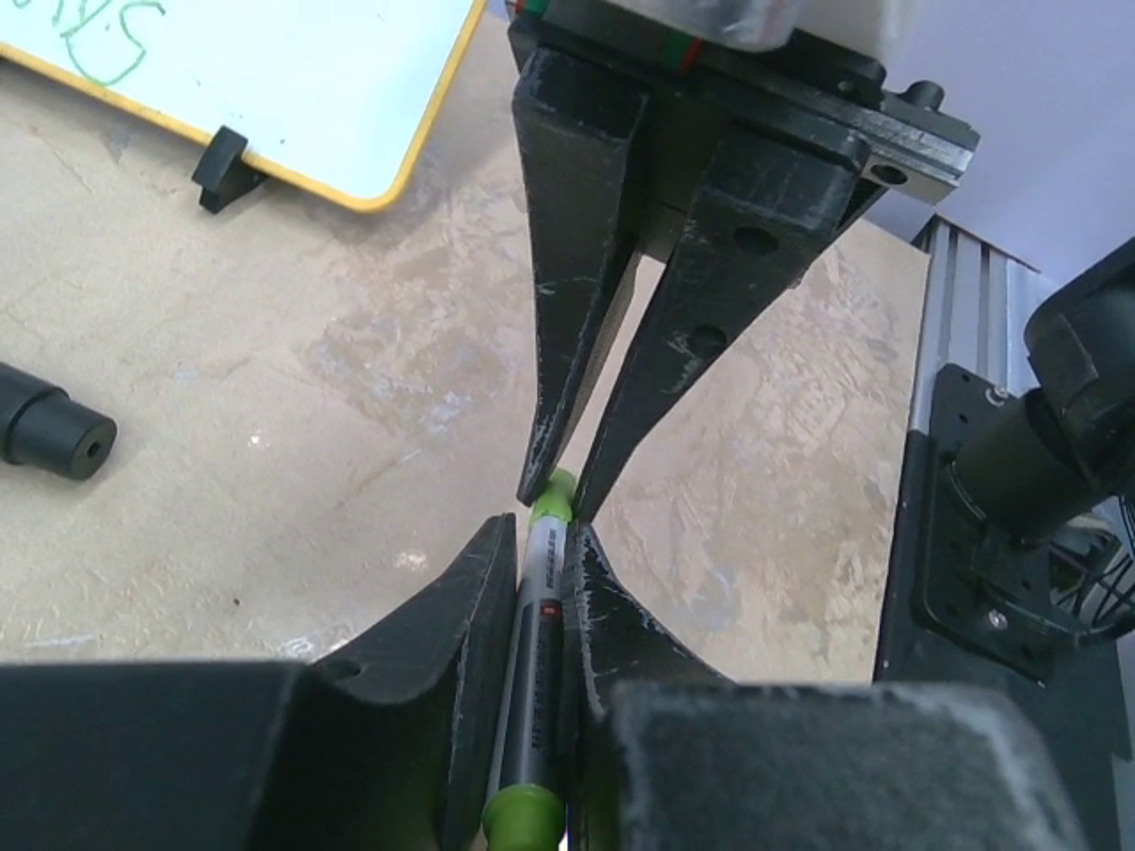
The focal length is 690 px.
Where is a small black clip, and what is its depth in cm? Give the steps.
Location: (226, 178)
Edges: (207, 147), (240, 197)
Size in pixels = sqrt((240 - 207)**2 + (197 - 147)**2) = 60 px
Real size ~ 2.9 cm
Depth = focal length * real size / size in pixels = 690 * 2.9 / 60 = 33.4 cm
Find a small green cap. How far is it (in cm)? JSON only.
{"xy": [522, 819], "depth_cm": 8.2}
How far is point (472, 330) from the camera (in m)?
0.352
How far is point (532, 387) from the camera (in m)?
0.343
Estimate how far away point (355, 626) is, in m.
0.251
